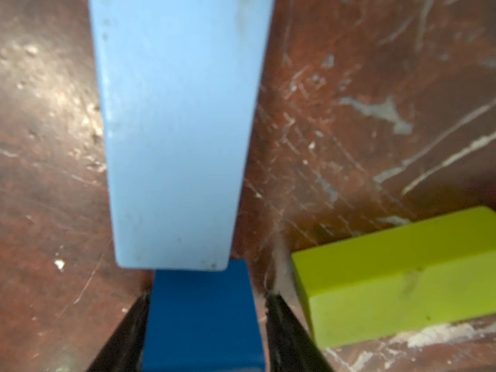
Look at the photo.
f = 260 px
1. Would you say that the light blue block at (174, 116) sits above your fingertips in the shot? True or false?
true
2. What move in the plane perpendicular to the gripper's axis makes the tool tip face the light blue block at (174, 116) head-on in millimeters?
7 mm to the left, 72 mm up
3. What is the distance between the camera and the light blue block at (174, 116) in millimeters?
49 mm
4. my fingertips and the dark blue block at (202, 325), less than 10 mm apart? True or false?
false
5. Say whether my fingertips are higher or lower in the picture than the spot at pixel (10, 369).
higher
